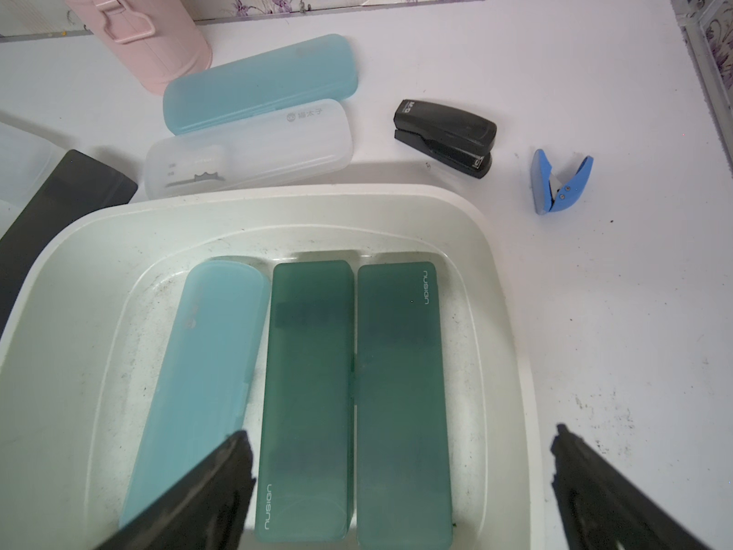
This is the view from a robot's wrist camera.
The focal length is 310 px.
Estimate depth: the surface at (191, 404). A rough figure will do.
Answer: 27 cm.
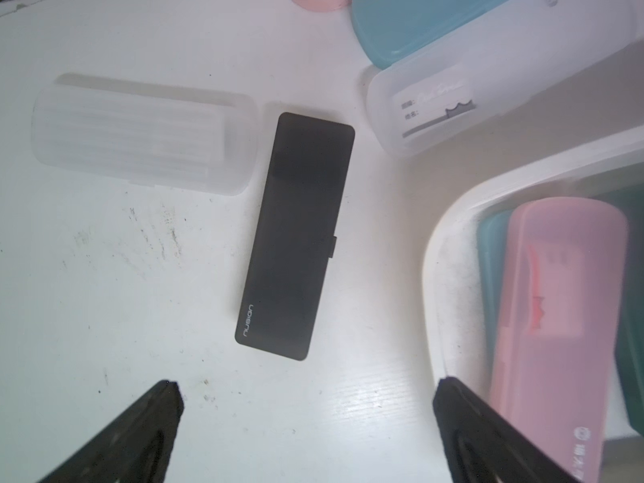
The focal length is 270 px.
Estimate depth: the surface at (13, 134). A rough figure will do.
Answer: 27 cm.
